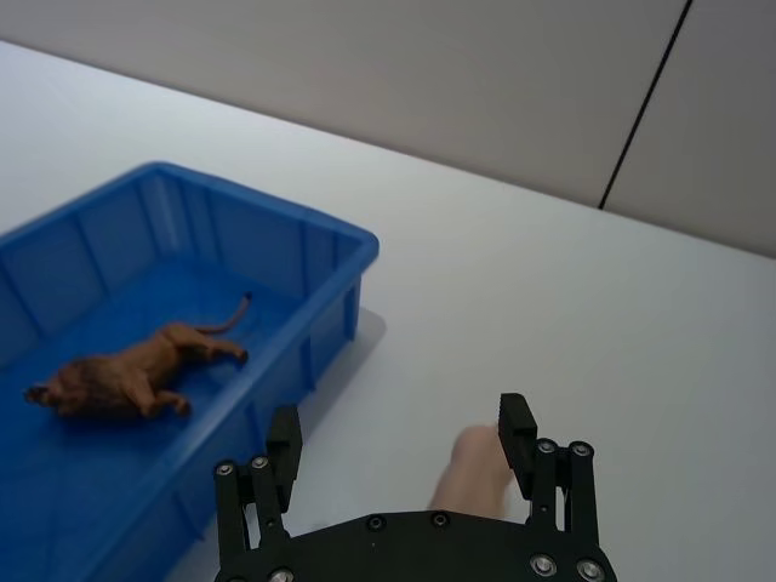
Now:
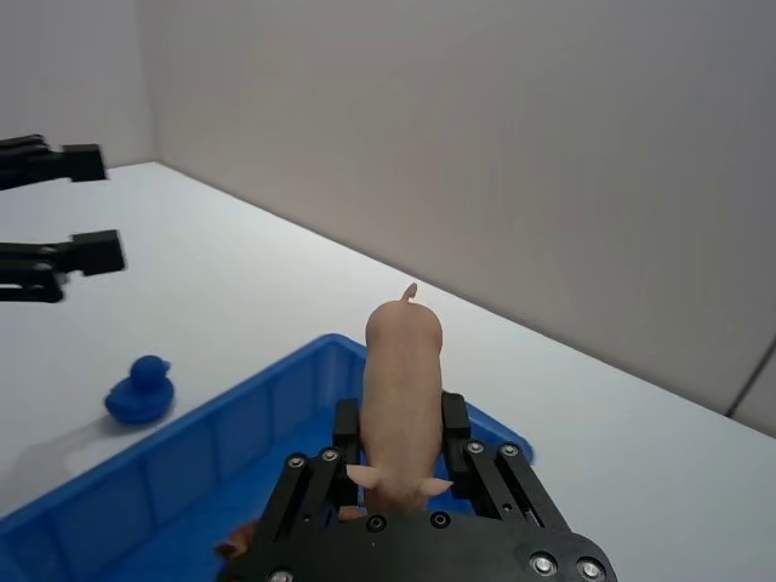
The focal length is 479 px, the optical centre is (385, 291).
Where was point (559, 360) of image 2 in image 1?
[436, 179]
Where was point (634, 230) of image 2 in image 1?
[495, 16]
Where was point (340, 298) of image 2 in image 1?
[193, 147]
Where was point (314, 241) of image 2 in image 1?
[164, 94]
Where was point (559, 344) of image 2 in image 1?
[437, 164]
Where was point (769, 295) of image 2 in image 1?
[629, 67]
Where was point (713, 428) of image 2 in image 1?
[584, 220]
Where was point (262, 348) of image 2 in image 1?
hidden
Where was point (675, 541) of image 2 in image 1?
[539, 318]
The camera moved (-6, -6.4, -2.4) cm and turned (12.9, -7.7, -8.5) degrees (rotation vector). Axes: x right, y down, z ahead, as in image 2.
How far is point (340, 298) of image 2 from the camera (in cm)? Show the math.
In image 1: (193, 147)
Lens distortion: small
With the camera's turn undone = (193, 147) rotated by (-12.9, 7.7, 8.5) degrees = (284, 242)
Shift in x = 284 − 340 = -56 px
Pixels from centre = 284 − 385 = -101 px
Depth = (focal length × move right − pixels from centre × move ahead) / shift = (479 × (-6) − (-101) × (-2.4)) / (-56) = (-2874 − 242.4) / (-56) = -3116.4 / (-56) = 55.6 cm
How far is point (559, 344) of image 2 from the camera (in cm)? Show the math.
In image 1: (437, 164)
Lens distortion: small
With the camera's turn undone = (437, 164) rotated by (-12.9, 7.7, 8.5) degrees = (511, 286)
Shift in y = 286 − 344 = -58 px
Pixels from centre = 286 − 291 = -5 px
Depth = (focal length × move down − pixels from centre × move ahead) / shift = (479 × (-6.4) − (-5) × (-2.4)) / (-58) = (-3065.6 − 12) / (-58) = -3077.6 / (-58) = 53.1 cm
